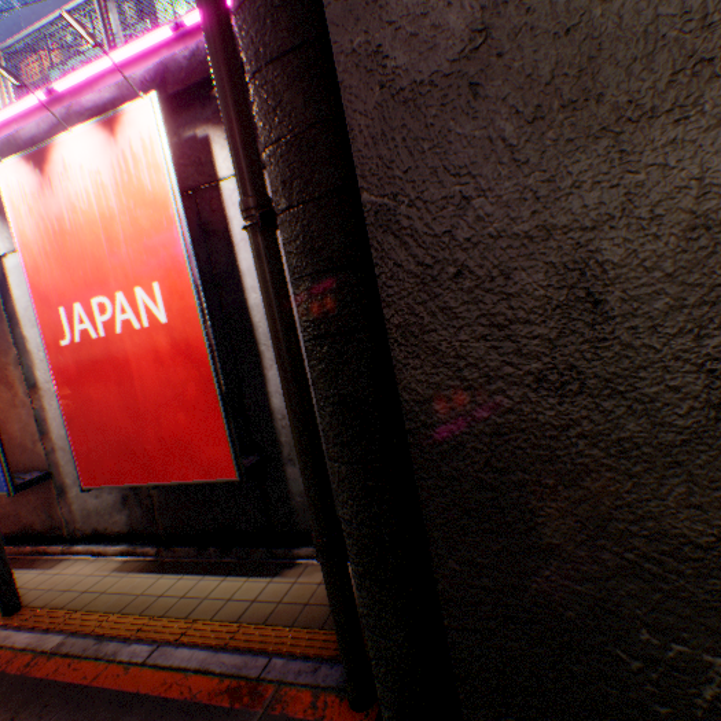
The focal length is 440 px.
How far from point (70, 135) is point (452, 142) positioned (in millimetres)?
5328

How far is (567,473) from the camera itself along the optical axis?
1930mm

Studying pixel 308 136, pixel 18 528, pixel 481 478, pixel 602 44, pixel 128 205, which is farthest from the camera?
pixel 18 528

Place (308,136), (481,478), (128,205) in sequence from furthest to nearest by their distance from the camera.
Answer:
(128,205) → (308,136) → (481,478)

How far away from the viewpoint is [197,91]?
205 inches

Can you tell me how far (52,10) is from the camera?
752 inches

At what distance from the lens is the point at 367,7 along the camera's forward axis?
73.5 inches

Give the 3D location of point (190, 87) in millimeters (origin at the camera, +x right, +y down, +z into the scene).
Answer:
(-1966, -3180, 5085)

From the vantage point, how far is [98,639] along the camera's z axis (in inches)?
200

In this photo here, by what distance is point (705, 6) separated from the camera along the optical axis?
146 centimetres

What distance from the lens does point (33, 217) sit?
18.5 ft

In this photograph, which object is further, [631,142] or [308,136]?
[308,136]

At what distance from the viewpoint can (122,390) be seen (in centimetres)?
564

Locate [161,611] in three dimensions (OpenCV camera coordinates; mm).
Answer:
(-2316, 2927, 5335)

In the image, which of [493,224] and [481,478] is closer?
[493,224]

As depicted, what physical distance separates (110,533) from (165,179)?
18.4 feet

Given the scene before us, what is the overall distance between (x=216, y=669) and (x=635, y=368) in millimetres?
4495

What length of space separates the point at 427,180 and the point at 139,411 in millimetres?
4992

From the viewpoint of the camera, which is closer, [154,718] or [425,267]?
[425,267]

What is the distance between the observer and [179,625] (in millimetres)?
4971

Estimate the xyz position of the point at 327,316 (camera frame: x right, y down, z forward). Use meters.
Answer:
(-0.19, -0.27, 2.64)

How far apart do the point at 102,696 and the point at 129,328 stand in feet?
12.1

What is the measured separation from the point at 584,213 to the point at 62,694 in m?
5.92
